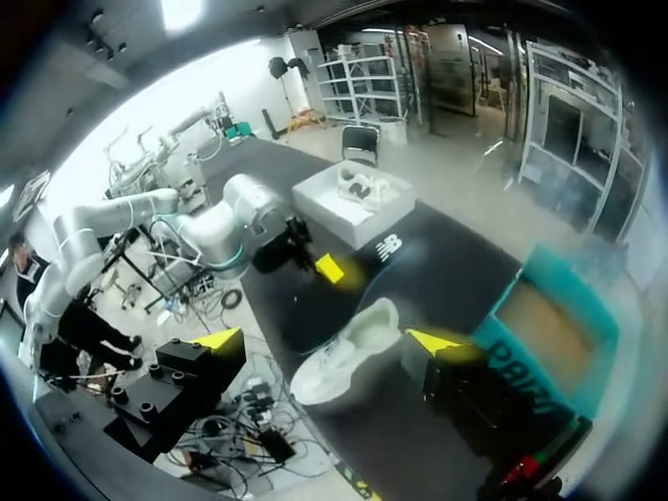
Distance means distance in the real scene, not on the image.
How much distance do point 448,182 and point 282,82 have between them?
404.9 centimetres

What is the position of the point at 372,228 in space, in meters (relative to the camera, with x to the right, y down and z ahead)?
(0.137, -0.075, 0.660)

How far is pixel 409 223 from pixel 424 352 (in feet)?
2.246

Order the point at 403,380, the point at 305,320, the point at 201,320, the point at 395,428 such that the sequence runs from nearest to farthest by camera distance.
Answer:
the point at 395,428
the point at 403,380
the point at 305,320
the point at 201,320

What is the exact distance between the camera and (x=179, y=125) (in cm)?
107.6

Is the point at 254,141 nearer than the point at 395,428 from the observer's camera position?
No

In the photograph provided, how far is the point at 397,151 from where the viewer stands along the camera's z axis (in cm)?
279.3

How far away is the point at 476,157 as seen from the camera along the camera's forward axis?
234.6 cm

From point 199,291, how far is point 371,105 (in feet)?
14.653

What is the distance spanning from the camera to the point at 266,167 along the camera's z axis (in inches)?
53.99

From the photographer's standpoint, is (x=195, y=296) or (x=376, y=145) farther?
(x=195, y=296)

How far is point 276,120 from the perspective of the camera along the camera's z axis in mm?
4269

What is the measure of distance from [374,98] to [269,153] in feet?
11.401

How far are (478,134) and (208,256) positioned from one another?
4431 millimetres

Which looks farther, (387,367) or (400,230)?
(400,230)

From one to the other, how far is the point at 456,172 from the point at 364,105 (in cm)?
268.8

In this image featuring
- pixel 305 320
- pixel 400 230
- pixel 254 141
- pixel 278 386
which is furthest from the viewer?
pixel 254 141

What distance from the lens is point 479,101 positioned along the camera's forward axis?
3.713 m

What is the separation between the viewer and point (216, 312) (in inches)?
63.27

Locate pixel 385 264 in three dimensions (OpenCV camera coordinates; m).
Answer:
(0.086, 0.017, 0.317)

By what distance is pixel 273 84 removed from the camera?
3.628 metres

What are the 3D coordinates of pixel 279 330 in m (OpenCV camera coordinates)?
(-0.127, 0.207, 0.555)

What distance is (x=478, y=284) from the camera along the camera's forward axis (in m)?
0.496
